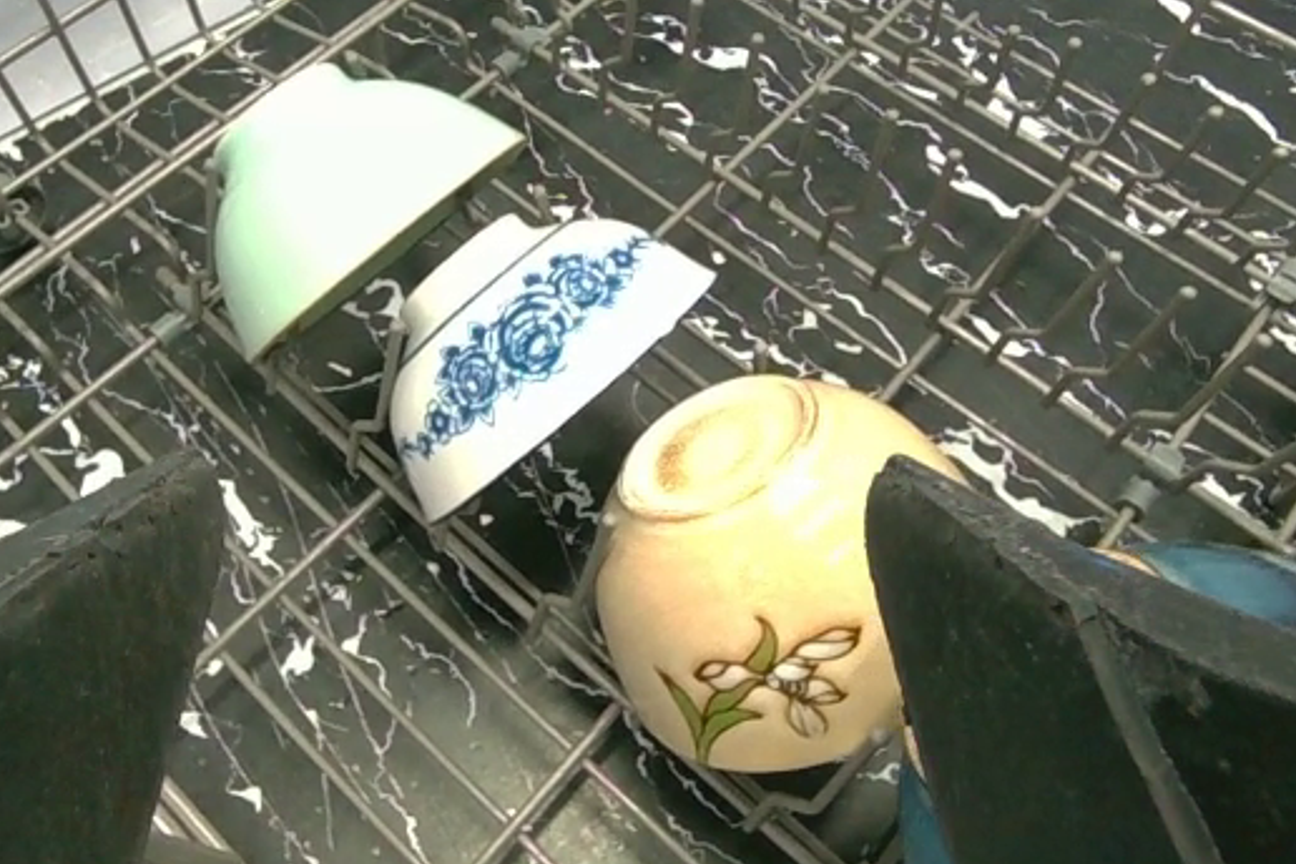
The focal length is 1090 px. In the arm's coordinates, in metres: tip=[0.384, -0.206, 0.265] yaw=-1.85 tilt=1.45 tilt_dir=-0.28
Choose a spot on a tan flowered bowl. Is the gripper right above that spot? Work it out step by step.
Tan flowered bowl: pixel (757, 573)
Spot straight below the gripper: (533, 805)
Gap right in the image ~ 0.054 m
Gap up in the image ~ 0.031 m
Image right, in the arm's axes = (cos(yaw), sin(yaw)) = (cos(-1.85), sin(-1.85)) = (-0.276, -0.961)
Image up, in the arm's axes = (-sin(yaw), cos(yaw)) = (0.961, -0.276)
Move = gap right * image right + gap up * image up = 0.054 * (-0.276, -0.961) + 0.031 * (0.961, -0.276) = (0.015, -0.060) m
Goal = tip + move = (0.384, -0.206) + (0.015, -0.060) = (0.399, -0.266) m
Length of the move = sqrt(0.015**2 + (-0.060)**2) = 0.062 m
Lined up (within 0.02 m)? 0.062 >= 0.02, so no
